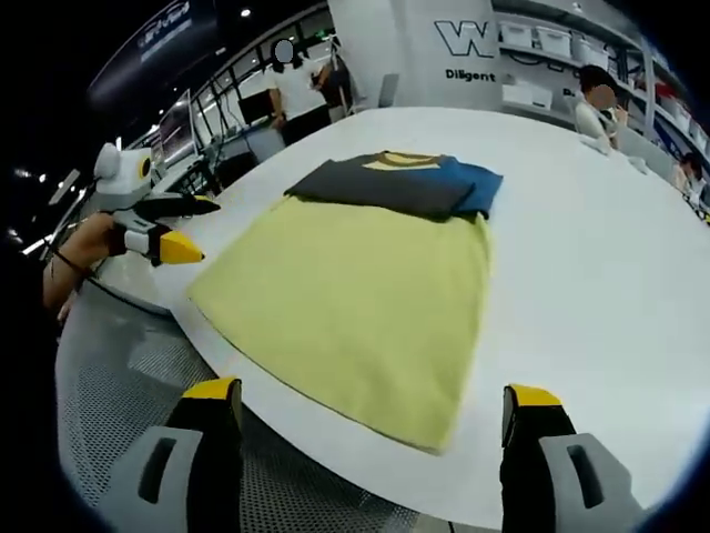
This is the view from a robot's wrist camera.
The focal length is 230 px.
The spot at pixel 371,395 vs the spot at pixel 308,157: is the first one farther from the camera?
No

Given the spot at pixel 417,358 and the spot at pixel 307,154, return the one closer to the camera.
The spot at pixel 417,358

Determine whether the spot at pixel 520,340 or the spot at pixel 493,277 is closer to the camera.
The spot at pixel 520,340

Does the spot at pixel 375,440 lie beyond 30 cm of the camera?
No

Estimate, in the real 3D scene, the distance from the spot at pixel 371,395 to the spot at pixel 493,277.
~15.2 cm

Any idea how far the spot at pixel 375,440 is from the spot at pixel 417,358?
~6.9 cm

